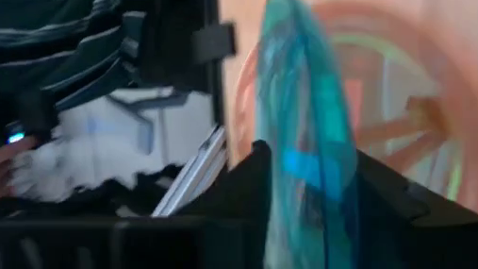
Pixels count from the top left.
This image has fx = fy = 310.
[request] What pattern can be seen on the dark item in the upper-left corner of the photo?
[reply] It has thin, light stripes on a dark background.
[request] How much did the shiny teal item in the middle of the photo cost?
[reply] The photo can't show what the teal item cost, so I can't tell.
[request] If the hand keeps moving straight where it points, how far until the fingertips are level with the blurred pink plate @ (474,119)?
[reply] 0.025 metres
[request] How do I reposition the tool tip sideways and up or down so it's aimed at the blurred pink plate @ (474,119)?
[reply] right: 0.074 metres / up: 0.002 metres
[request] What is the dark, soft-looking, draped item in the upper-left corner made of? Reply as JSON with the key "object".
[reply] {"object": "fabric"}
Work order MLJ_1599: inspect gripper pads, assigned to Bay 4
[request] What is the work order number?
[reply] MLJ_1599
